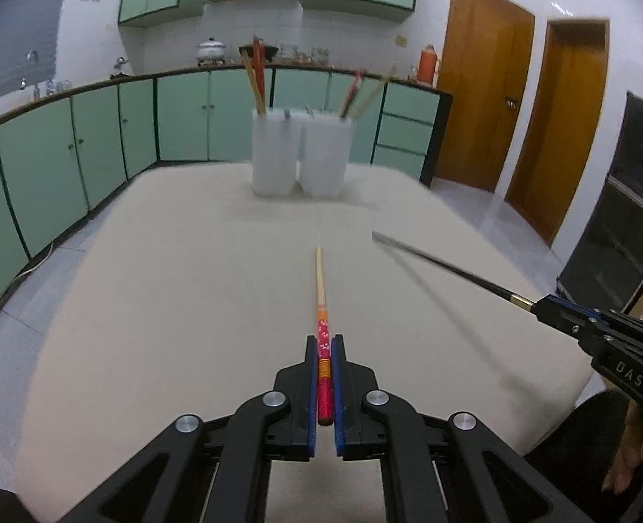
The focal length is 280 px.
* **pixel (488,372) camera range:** 19.9 cm
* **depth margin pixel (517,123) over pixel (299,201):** 154.9 cm
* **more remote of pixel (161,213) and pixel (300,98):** Pixel (300,98)
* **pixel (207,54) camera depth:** 157.5 cm
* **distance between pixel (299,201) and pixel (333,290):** 19.1 cm
